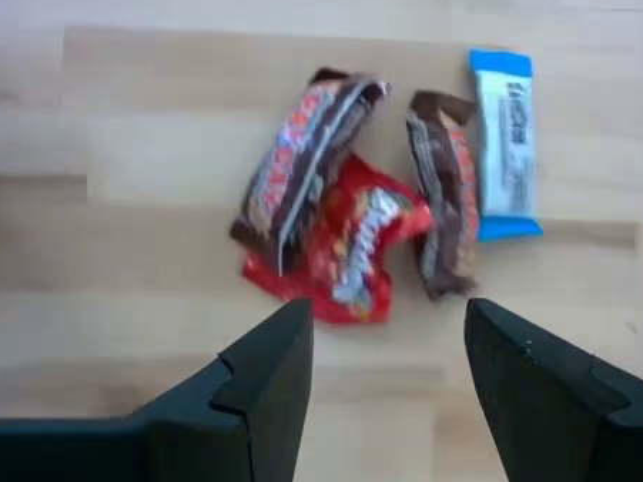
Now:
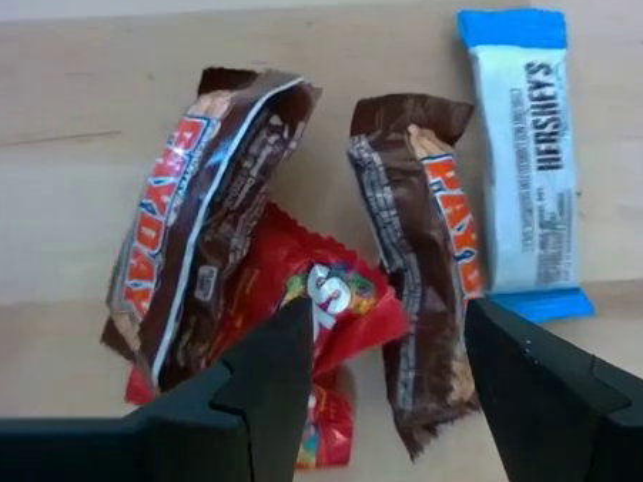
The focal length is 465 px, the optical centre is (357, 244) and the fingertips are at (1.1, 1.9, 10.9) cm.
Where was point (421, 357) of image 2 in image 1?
[441, 245]
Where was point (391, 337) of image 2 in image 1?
[422, 232]
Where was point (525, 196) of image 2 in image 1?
[504, 157]
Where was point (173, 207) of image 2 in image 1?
[301, 144]
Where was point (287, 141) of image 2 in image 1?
[369, 112]
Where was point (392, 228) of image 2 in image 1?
[427, 165]
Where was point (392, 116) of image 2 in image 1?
[431, 102]
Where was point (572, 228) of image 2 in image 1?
[531, 182]
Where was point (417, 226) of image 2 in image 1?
[443, 163]
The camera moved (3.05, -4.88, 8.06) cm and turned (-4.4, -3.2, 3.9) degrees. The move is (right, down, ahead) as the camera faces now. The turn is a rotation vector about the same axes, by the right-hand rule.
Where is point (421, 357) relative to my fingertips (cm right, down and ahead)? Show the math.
In image 1: (441, 245)
Lens distortion: small
Corrected for the turn = (441, 245) rotated by (4.4, 3.2, -3.9) degrees = (467, 202)
Shift in y = 202 - 357 = -155 px
Pixels from centre = 202 - 244 = -42 px
Depth = (focal length · move down - pixels from centre · move ahead) / shift = (465 · (-4.88) - (-42) · 8.06) / (-155) = (-2269.2 - (-338.52)) / (-155) = -1930.68 / (-155) = 12.5 cm
Right of the camera = (x - centre x) · depth / focal length = (421 - 357) · 12.5 / 465 = 1.7 cm
Down from the camera = (y - centre y) · depth / focal length = (357 - 244) · 12.5 / 465 = 3.0 cm
From the fingertips = (right, down, depth) - fingertips = (1.7, 3.0, 12.5) - (1.1, 1.9, 10.9) = (0.6, 1.1, 1.6) cm
Between the fingers? maybe
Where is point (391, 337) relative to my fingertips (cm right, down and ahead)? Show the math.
In image 1: (422, 232)
Lens distortion: small
Corrected for the turn = (422, 232) rotated by (4.4, 3.2, -3.9) degrees = (447, 190)
Shift in y = 190 - 337 = -147 px
Pixels from centre = 190 - 244 = -54 px
Depth = (focal length · move down - pixels from centre · move ahead) / shift = (465 · (-4.88) - (-54) · 8.06) / (-147) = (-2269.2 - (-435.24)) / (-147) = -1833.96 / (-147) = 12.5 cm
Right of the camera = (x - centre x) · depth / focal length = (391 - 357) · 12.5 / 465 = 0.9 cm
Down from the camera = (y - centre y) · depth / focal length = (337 - 244) · 12.5 / 465 = 2.5 cm
From the fingertips = (right, down, depth) - fingertips = (0.9, 2.5, 12.5) - (1.1, 1.9, 10.9) = (-0.2, 0.6, 1.6) cm
Between the fingers? maybe
